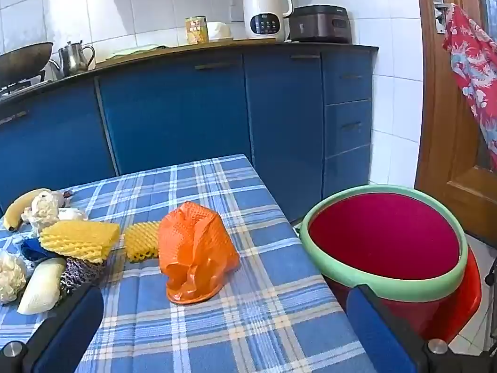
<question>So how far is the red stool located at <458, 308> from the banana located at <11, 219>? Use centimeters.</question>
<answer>75.1</answer>
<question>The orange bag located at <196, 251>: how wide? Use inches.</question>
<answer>3.0</answer>
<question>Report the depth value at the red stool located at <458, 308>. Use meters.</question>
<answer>0.295</answer>
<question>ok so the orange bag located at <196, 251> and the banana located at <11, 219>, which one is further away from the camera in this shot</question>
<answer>banana</answer>
